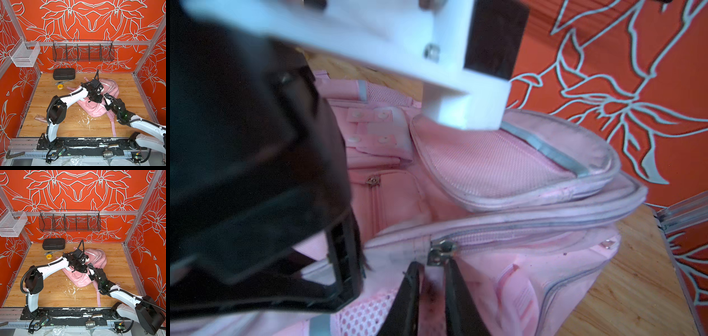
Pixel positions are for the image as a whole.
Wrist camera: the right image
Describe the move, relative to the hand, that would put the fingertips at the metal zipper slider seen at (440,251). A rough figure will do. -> Right 5 millimeters, then up 9 millimeters, then forward 2 millimeters
